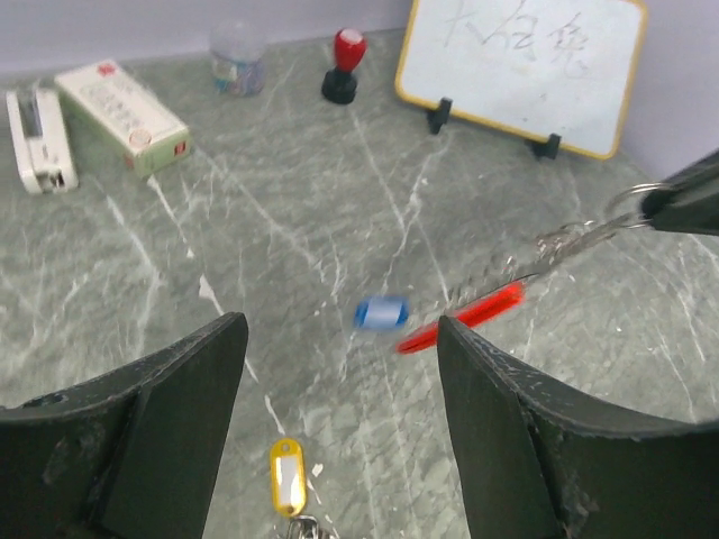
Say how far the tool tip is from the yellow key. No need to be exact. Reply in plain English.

Right now, the yellow key is 0.19 m from the gripper tips.

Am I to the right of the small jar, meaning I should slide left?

yes

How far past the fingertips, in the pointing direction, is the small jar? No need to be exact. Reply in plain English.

Measured along the approach axis, the fingertips are short of the small jar by 0.39 m.

